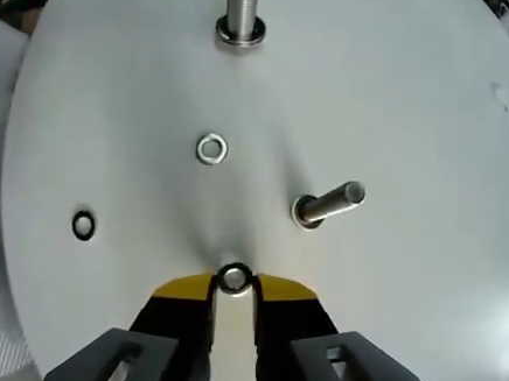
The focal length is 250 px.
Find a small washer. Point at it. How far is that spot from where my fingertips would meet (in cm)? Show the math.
Where the fingertips would meet: at (232, 281), depth ≈ 12.5 cm
Small washer: at (210, 142), depth ≈ 14.6 cm
Forward = object depth - fingertip depth = 14.6 - 12.5 = 2.1 cm
Right of the fingertips ≈ -1.2 cm
Down from the fingertips ≈ -7.7 cm
Straight-line distance = √(forward² + right² + down²) = √(2.1² + (-1.2)² + (-7.7)²) = 8.1 cm
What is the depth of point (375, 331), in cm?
11.0
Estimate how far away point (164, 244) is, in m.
0.130
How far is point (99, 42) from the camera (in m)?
0.177
